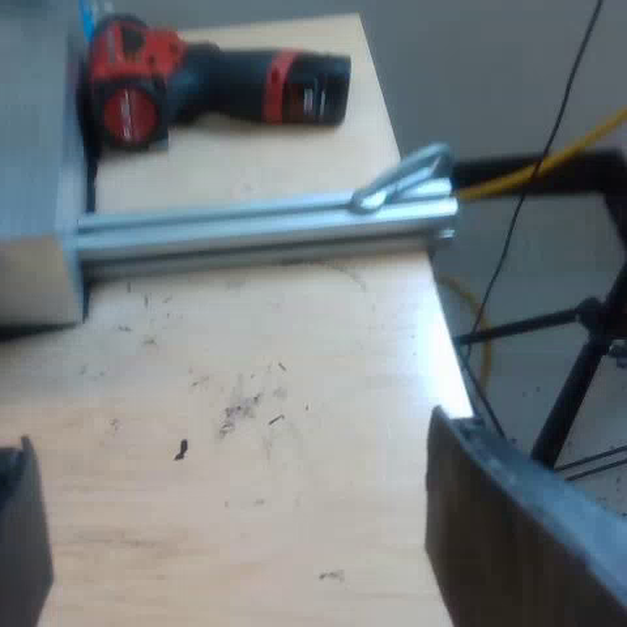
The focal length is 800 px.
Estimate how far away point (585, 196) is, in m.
1.66
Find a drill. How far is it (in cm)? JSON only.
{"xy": [209, 84], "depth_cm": 57.8}
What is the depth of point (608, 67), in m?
1.37
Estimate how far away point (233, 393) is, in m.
0.46
